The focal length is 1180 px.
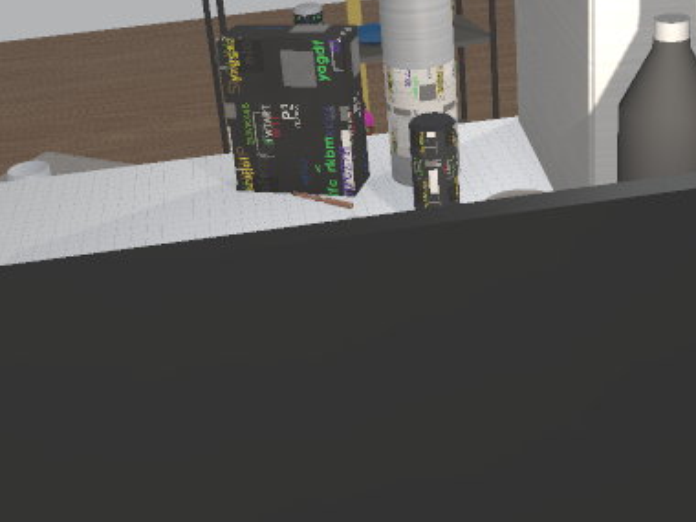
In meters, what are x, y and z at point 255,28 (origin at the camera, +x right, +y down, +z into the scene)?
(-0.115, -0.289, 1.457)

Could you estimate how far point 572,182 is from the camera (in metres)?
1.314

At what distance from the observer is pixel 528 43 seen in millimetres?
1509

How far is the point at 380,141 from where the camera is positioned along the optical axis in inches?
64.19

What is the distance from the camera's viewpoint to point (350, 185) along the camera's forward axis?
1.466 metres

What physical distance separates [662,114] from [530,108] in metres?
0.574

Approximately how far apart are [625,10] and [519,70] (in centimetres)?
47.4

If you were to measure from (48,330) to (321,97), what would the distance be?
0.854 metres

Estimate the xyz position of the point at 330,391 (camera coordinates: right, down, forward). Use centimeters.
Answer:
(-0.9, 7.1, 64.7)

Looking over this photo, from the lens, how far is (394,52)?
4.627 feet

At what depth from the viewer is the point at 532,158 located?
5.026 feet

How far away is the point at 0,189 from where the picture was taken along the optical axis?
1595 millimetres

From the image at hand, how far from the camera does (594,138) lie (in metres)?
1.193

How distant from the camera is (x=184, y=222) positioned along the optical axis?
4.752 feet

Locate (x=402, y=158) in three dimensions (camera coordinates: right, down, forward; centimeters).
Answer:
(6.8, -12.9, 147.4)
